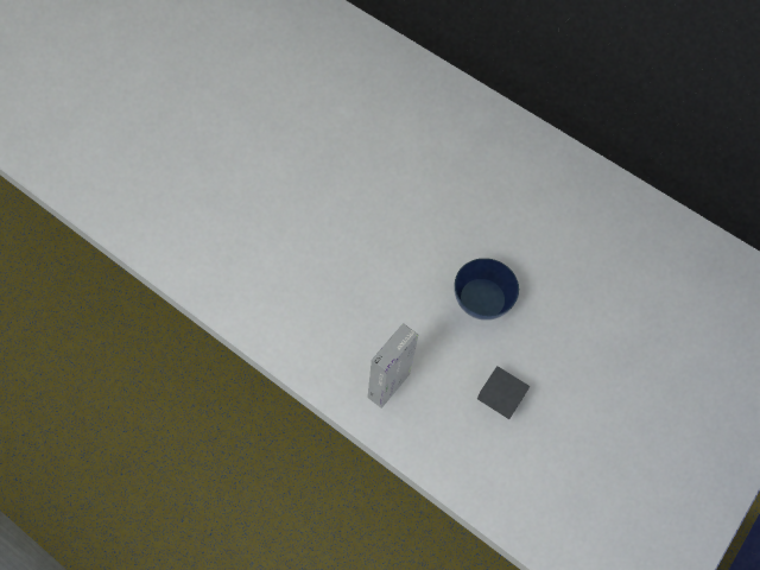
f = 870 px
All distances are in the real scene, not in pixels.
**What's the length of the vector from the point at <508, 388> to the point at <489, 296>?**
0.142 m

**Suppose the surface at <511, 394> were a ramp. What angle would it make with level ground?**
0 degrees

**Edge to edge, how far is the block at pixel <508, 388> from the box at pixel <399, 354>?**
0.089 m

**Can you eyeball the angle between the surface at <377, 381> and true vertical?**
0 degrees

